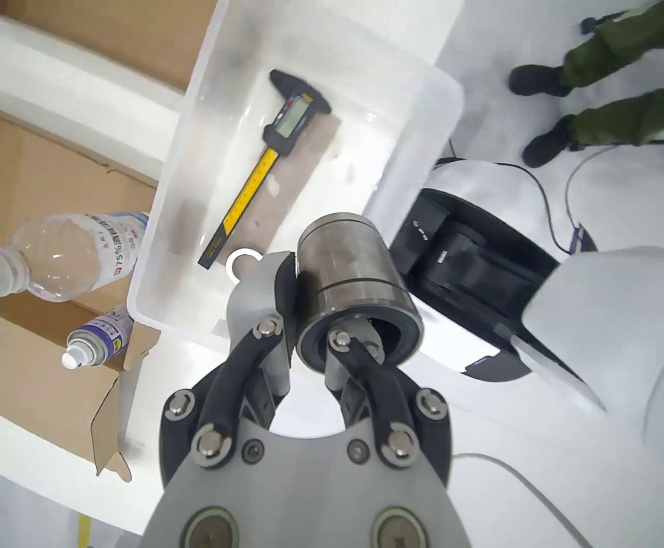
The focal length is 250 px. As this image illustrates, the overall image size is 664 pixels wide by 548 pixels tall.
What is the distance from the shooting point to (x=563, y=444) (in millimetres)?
1354

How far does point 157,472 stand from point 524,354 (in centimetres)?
68.6

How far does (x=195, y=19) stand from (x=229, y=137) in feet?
0.410

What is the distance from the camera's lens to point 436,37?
0.823 feet

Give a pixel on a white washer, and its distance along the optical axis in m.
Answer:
(240, 259), 0.311 m

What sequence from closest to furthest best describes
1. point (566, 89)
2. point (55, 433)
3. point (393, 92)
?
point (393, 92) → point (55, 433) → point (566, 89)

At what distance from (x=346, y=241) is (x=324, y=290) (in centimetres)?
3.4

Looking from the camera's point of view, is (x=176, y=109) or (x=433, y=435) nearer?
(x=433, y=435)

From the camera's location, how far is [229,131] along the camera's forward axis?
0.893ft

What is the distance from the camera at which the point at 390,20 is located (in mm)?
246

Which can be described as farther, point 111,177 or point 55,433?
point 55,433

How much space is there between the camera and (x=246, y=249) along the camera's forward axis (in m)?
0.295

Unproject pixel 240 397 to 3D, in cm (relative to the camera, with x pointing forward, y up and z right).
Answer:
(7.4, -3.6, -2.2)

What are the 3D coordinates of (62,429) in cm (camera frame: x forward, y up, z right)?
(35.8, -24.4, -40.2)

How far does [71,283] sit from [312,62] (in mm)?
306

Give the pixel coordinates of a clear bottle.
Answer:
(72, 254)

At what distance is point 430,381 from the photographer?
1182 millimetres

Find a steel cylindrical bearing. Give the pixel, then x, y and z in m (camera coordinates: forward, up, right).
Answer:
(354, 279), at (0.112, -0.001, 0.018)

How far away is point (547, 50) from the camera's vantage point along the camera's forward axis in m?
0.837

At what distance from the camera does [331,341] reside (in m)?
0.095

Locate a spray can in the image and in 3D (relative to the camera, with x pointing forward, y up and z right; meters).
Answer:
(97, 341), at (0.241, -0.066, -0.219)
